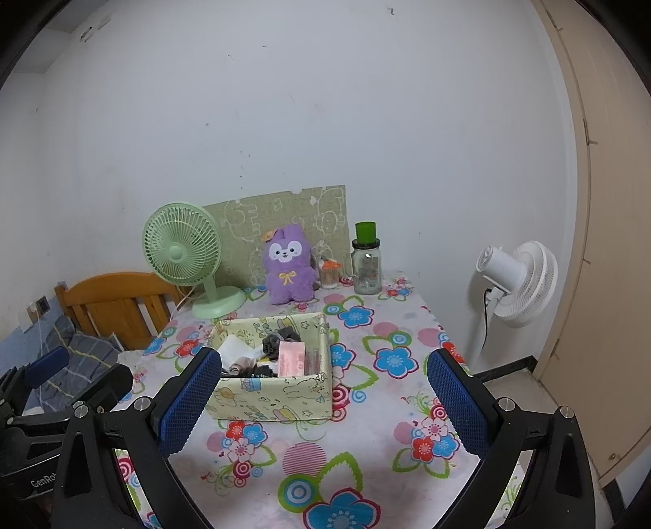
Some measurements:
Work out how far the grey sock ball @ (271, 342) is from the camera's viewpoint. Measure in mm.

approx. 375 mm

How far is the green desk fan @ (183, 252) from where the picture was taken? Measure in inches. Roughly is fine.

approx. 20 in

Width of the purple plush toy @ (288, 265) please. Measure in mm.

approx. 128 mm

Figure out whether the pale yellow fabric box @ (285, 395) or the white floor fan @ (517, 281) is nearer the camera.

the pale yellow fabric box

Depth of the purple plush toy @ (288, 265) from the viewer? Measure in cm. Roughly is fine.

approx. 65 cm

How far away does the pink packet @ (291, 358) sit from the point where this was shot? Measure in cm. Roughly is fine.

approx. 36 cm

